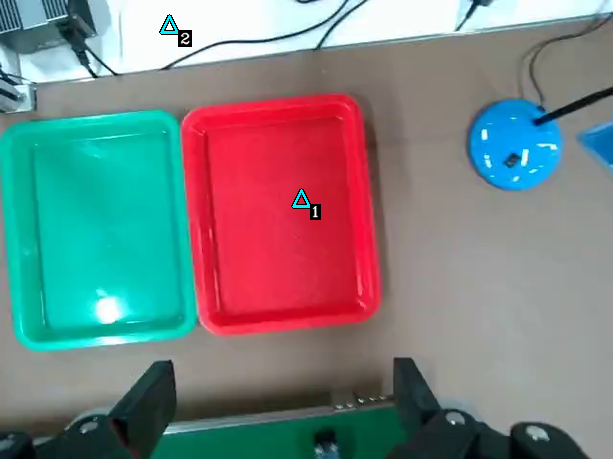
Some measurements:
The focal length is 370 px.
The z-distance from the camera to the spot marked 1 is fifty-six centimetres.
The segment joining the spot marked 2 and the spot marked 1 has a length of thirty-four centimetres.
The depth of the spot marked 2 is fifty-seven centimetres.
